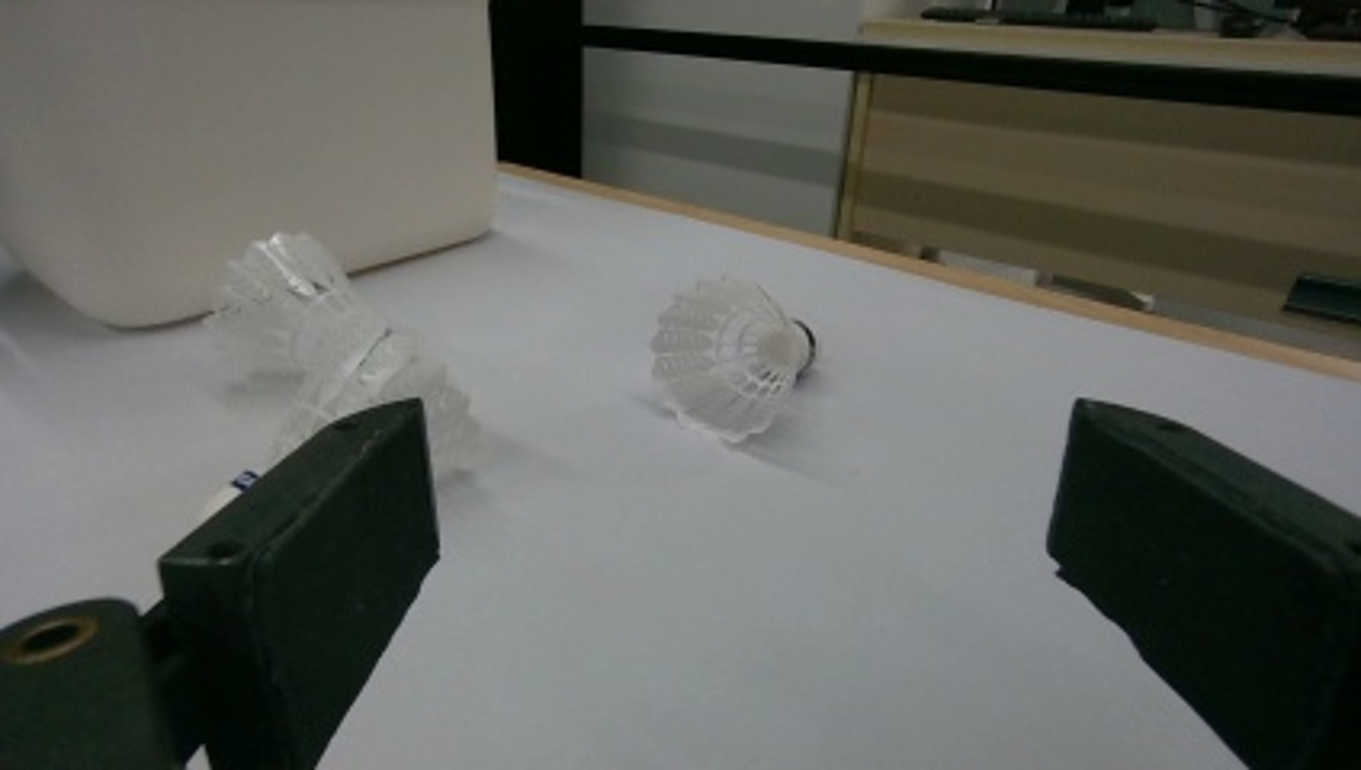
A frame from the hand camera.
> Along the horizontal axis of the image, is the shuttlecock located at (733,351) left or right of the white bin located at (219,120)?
right
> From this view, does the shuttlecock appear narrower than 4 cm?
nope
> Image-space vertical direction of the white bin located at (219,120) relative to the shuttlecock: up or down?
up
